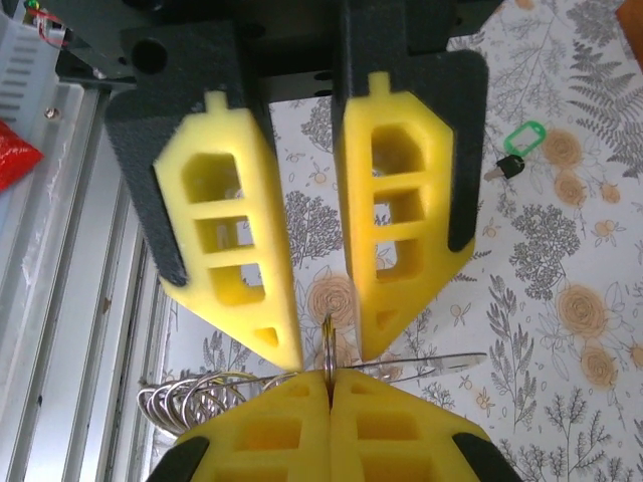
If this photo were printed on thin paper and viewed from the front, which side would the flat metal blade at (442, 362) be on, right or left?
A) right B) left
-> A)
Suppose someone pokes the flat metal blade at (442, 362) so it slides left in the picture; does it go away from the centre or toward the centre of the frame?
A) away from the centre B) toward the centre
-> B)
